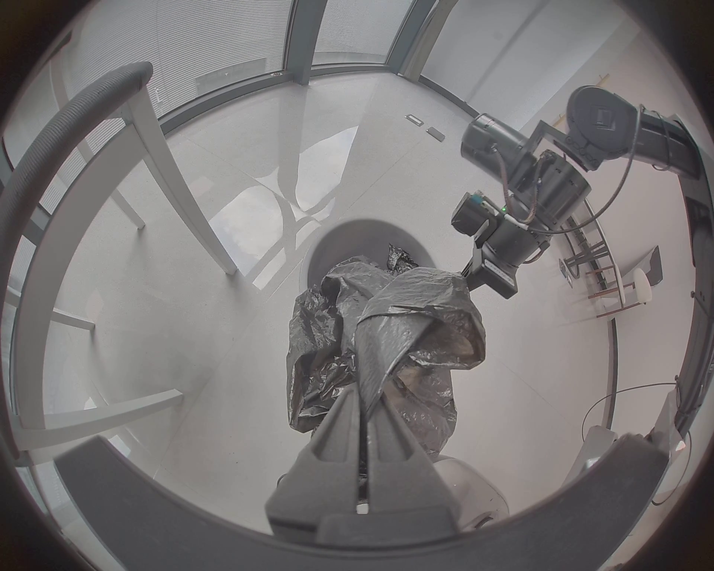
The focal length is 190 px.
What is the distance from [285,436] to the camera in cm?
35.1

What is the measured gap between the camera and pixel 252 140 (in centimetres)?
58.9

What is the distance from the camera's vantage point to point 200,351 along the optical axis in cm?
35.6

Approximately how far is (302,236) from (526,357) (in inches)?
40.35

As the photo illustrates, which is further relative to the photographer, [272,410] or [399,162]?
[399,162]

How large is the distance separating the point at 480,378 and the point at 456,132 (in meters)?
1.645

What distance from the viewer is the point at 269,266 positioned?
18.52 inches

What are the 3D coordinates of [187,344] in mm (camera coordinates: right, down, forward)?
(-393, 135, 350)

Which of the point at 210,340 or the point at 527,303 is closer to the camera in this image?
the point at 210,340

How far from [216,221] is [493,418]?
1.125 m

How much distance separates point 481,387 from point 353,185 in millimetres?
835

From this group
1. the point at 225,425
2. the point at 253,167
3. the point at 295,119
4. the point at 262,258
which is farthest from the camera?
the point at 295,119

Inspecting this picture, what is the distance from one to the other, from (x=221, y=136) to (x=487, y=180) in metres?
1.459

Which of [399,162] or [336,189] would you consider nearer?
[336,189]

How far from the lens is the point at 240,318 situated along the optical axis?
1.342ft

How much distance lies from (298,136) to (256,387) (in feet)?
2.911

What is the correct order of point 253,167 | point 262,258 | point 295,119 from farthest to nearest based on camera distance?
point 295,119, point 253,167, point 262,258

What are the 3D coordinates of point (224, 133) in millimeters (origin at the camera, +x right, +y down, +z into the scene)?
(-553, -641, 567)

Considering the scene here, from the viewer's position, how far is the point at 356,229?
0.320 metres

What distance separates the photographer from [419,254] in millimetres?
332

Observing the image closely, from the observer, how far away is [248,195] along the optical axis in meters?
0.515

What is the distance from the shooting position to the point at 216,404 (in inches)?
12.90

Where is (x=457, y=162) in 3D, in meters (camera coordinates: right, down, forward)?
(0.594, -0.733, 0.932)
